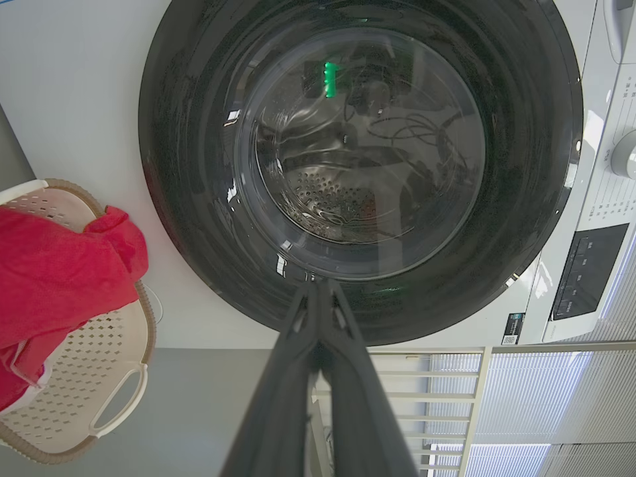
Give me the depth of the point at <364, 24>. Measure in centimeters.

29.5 centimeters

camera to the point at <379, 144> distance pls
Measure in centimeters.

36.6 centimeters

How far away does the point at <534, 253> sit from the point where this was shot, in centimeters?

34.6 centimeters

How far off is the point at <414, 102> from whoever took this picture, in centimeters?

33.5 centimeters

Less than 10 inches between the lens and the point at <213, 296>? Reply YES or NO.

NO

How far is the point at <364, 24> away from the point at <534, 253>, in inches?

11.7 inches

